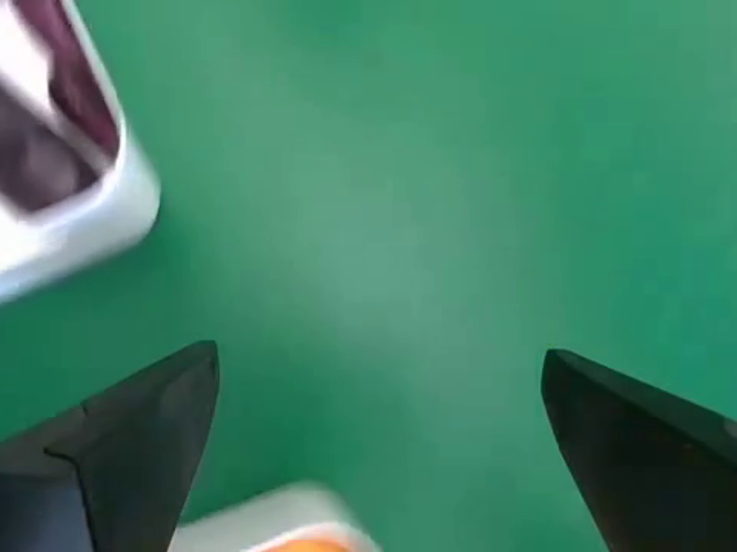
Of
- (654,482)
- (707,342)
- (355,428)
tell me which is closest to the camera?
(654,482)

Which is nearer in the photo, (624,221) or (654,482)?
(654,482)

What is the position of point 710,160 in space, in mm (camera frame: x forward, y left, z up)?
(292, -193, 66)

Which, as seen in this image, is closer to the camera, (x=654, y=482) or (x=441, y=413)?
(x=654, y=482)

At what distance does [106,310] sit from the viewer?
24.3 cm

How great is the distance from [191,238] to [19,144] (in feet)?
0.276

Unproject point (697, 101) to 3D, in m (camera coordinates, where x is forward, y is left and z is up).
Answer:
(0.296, -0.189, 0.100)

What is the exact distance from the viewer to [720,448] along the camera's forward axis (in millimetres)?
68

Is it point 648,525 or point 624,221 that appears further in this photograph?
point 624,221

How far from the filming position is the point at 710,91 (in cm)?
29.8

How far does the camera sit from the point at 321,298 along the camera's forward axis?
0.256m

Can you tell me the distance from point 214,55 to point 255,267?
0.119 m

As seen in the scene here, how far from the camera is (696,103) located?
296 millimetres

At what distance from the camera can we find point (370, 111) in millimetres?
272

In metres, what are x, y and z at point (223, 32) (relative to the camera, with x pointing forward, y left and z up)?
(0.268, 0.080, 0.133)

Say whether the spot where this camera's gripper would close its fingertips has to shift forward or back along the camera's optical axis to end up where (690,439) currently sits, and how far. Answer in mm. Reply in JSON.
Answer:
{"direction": "back", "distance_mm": 39}

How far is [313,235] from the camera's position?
0.260 m

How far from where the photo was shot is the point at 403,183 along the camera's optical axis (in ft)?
0.882

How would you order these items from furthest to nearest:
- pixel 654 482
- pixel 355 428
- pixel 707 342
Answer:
pixel 707 342 > pixel 355 428 > pixel 654 482

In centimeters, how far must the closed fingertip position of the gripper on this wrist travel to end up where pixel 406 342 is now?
15.0

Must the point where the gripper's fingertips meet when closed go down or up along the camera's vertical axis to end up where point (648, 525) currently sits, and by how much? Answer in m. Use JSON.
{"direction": "down", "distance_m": 0.020}

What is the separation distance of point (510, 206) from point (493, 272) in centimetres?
3.8

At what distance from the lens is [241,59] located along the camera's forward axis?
0.876 feet

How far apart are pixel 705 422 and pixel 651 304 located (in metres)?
0.226

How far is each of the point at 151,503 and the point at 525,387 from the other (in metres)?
0.223

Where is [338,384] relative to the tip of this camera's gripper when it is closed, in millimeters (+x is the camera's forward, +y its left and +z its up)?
(142, 20, -36)

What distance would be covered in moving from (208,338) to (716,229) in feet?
0.930
